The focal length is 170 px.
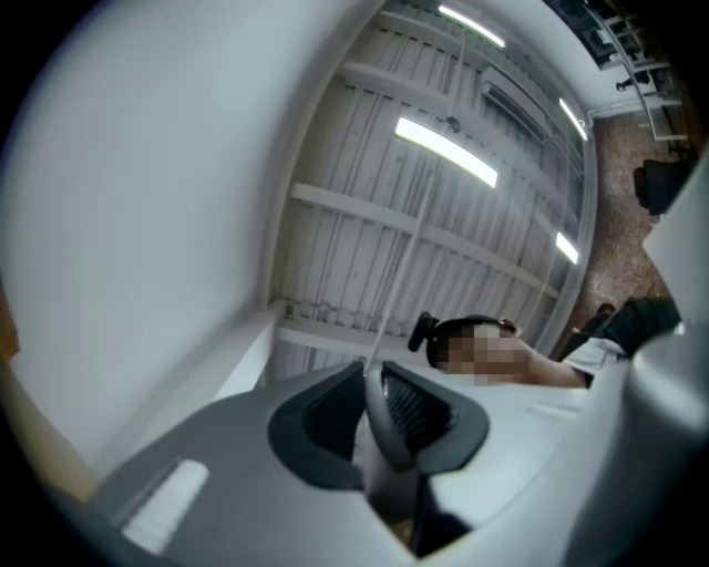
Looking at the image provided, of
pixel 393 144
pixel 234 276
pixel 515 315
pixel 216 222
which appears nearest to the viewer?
pixel 216 222

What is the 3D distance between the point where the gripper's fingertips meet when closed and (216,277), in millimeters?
1218

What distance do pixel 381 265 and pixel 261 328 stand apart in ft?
4.60

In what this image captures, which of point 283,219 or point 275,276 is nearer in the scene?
point 283,219

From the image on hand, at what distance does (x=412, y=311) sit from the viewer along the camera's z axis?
2145mm

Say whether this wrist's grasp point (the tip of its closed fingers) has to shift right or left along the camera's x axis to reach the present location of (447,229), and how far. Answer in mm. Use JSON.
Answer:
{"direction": "right", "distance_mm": 1004}

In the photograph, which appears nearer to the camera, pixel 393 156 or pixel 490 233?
pixel 393 156

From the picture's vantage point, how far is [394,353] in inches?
78.95

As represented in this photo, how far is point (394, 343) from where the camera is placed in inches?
82.63

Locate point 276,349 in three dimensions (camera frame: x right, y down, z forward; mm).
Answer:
(-1258, 962, 2127)

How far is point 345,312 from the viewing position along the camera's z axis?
2.05 metres

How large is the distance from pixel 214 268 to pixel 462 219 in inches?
98.41

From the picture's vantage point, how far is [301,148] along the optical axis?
47.47 inches

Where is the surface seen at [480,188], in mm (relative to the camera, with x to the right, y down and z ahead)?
(1514, -1228, 1763)

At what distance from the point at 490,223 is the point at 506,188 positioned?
0.65m

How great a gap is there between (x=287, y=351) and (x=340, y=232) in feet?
5.89

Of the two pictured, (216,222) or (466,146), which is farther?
(466,146)

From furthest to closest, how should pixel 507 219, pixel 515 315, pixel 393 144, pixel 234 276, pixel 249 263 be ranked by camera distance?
pixel 515 315, pixel 507 219, pixel 393 144, pixel 249 263, pixel 234 276

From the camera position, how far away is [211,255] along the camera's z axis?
2.533 feet

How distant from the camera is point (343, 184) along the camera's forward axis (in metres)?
1.64

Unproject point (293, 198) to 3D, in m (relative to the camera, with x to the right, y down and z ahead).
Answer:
(-0.700, -0.818, 1.461)

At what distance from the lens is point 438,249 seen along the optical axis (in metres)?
1.94

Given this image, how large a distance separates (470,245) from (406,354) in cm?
156.7

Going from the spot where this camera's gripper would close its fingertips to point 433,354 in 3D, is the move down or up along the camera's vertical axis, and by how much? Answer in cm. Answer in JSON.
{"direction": "down", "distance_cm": 9.7}

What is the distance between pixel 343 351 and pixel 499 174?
317.8cm

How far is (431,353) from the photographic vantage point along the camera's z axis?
0.32 metres

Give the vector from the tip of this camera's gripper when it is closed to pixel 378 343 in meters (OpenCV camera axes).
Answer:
(0.145, 0.636, 1.683)
